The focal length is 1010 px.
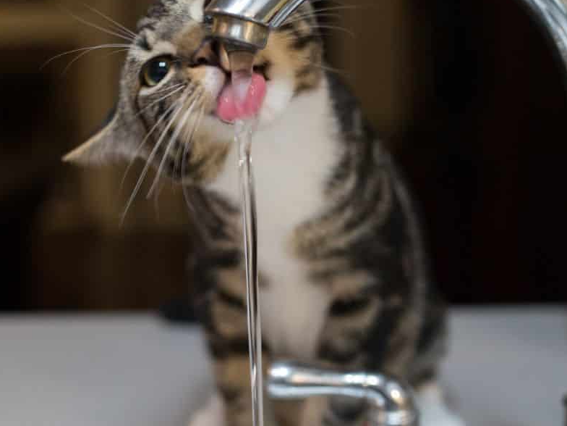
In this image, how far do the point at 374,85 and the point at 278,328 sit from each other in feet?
15.7

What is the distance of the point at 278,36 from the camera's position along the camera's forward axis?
57 cm

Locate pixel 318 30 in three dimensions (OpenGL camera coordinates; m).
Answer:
(0.02, 0.11, -0.59)

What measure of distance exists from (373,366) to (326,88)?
0.18 metres

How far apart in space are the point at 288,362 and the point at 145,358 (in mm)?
401

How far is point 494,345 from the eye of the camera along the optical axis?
3.19 ft

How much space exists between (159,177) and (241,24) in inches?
7.1

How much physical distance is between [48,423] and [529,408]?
1.24 ft

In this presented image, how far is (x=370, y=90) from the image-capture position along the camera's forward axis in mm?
5348

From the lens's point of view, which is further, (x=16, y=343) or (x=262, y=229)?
(x=16, y=343)

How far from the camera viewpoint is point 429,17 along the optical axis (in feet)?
14.3

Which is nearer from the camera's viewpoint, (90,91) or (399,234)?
(399,234)

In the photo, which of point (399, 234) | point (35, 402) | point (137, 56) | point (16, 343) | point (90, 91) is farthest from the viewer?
point (90, 91)

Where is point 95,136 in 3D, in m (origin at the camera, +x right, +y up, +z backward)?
(-0.11, 0.04, -0.56)

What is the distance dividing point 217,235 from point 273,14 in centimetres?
24

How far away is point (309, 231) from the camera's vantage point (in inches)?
25.1

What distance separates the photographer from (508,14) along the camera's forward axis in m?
2.81

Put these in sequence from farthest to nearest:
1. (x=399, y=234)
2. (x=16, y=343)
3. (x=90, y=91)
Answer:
(x=90, y=91)
(x=16, y=343)
(x=399, y=234)

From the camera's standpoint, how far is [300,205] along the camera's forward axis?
629 mm

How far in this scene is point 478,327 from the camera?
1.04 meters

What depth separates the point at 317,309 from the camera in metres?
0.67

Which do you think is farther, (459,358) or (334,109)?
(459,358)

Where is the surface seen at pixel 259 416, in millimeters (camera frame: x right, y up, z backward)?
(-12, -107, -532)
